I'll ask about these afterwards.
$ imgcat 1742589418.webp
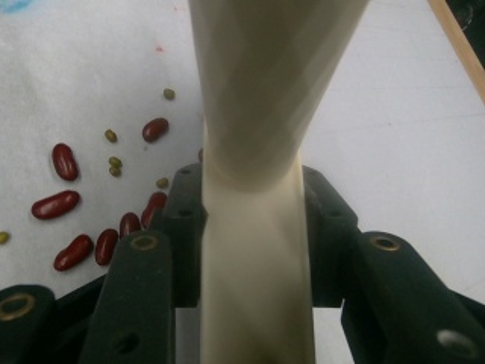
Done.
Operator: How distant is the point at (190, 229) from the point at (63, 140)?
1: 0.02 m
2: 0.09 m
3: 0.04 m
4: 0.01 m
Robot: 2
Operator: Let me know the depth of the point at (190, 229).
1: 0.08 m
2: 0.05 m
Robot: 1
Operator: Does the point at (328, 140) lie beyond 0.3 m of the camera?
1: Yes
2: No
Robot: 2
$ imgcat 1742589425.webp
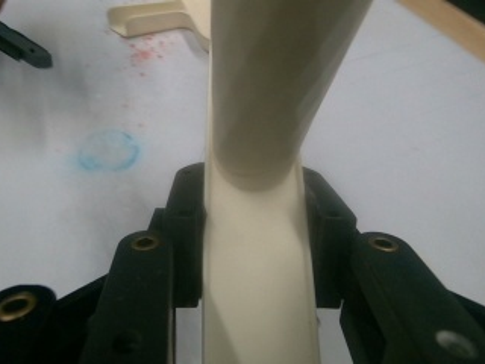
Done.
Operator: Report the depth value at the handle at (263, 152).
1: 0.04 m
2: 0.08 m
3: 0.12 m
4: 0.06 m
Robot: 2
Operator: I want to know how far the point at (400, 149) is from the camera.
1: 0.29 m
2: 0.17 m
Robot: 1
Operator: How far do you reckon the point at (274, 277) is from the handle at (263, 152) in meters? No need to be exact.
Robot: 0.03 m.
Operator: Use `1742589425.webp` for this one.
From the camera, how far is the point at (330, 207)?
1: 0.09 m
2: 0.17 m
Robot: 1
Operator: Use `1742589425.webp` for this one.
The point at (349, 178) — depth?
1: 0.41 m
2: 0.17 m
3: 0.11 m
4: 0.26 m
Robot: 4
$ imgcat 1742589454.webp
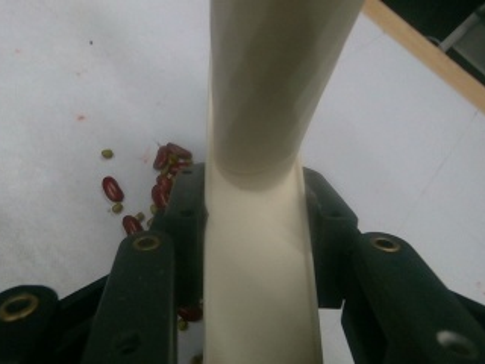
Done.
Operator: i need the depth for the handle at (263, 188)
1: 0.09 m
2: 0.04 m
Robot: 1
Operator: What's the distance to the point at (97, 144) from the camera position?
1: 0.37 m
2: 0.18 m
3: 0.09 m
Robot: 2
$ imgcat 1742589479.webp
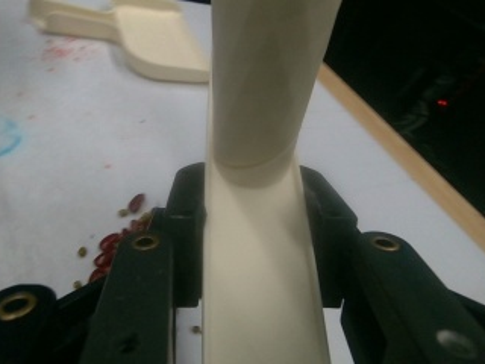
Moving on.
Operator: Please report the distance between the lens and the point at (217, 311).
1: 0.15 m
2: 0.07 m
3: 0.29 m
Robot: 2
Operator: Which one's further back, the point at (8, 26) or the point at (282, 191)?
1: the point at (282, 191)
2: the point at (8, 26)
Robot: 2
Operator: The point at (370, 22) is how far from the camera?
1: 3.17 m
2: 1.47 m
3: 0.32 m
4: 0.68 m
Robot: 2
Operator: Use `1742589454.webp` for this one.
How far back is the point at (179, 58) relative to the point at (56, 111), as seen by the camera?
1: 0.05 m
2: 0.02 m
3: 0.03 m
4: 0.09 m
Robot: 1
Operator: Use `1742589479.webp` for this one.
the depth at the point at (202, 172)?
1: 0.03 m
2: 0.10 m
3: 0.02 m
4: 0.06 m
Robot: 2
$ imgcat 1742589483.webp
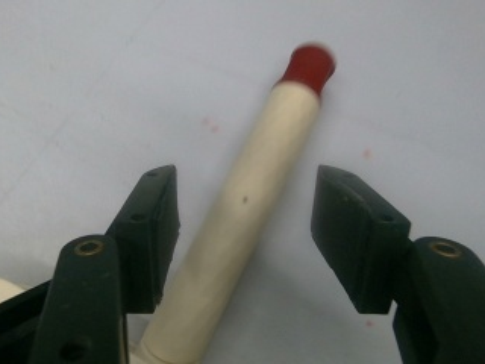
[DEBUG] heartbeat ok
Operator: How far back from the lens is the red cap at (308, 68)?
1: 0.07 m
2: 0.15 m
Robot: 2
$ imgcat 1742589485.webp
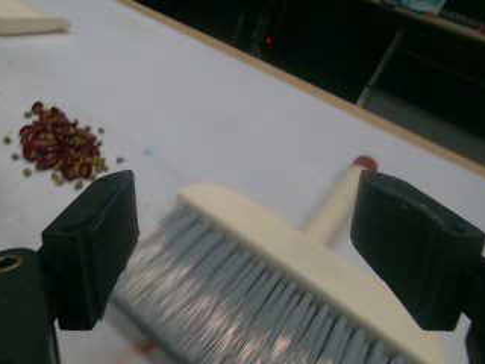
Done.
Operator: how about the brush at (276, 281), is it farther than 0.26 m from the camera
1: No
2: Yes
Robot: 1
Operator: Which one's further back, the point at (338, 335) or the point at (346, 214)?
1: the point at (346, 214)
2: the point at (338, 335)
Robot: 1
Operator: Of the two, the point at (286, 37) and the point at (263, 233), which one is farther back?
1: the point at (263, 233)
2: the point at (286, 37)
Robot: 2
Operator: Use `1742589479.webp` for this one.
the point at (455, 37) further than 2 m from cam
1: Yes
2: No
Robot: 2
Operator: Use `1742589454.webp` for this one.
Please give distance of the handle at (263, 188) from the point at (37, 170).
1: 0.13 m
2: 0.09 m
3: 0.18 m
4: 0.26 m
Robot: 1
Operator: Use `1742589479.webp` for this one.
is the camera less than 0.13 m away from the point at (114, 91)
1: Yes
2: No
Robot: 2
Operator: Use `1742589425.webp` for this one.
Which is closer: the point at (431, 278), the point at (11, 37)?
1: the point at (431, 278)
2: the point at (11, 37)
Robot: 1
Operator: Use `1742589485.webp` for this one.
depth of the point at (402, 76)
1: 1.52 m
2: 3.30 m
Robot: 1
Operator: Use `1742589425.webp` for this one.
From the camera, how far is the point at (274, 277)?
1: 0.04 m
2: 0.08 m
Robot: 2
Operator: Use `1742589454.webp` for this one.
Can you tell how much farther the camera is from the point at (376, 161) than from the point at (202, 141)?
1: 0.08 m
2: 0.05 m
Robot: 2
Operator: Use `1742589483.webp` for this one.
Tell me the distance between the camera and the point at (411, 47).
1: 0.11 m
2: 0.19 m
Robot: 2
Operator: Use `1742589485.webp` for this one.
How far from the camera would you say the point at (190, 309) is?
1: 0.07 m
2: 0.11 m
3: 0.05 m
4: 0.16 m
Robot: 4
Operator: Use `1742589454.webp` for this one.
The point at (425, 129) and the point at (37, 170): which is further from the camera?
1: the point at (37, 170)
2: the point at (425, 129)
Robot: 2
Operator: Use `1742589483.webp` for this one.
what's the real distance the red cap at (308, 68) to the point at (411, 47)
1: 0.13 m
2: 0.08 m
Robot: 2
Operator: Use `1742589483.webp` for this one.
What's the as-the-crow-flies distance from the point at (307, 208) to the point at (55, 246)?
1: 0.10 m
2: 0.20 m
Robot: 1
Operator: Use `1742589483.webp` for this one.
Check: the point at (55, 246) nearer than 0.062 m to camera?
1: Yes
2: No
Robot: 2
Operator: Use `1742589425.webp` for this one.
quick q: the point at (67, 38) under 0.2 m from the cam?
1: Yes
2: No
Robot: 2
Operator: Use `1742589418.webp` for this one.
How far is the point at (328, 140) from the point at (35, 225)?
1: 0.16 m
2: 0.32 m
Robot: 1
